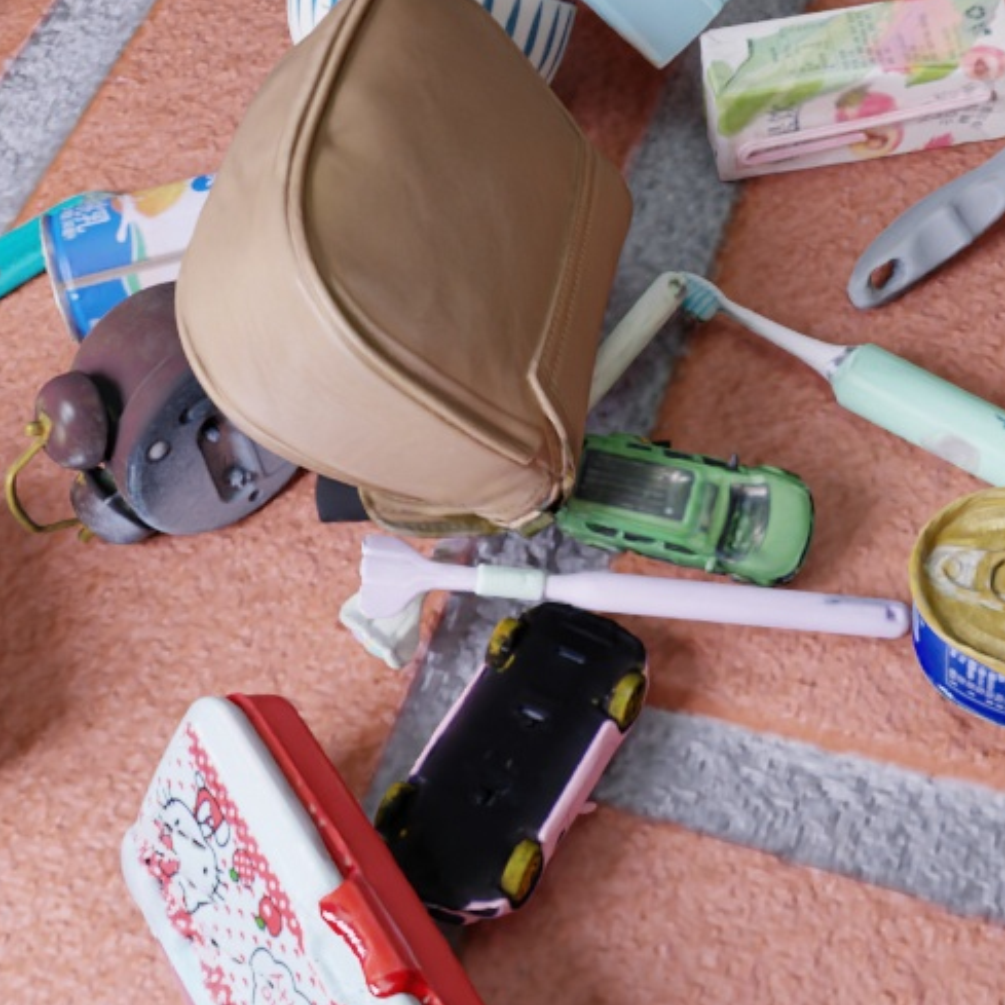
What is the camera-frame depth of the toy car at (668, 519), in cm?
65.3
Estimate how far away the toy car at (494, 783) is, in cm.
61.0
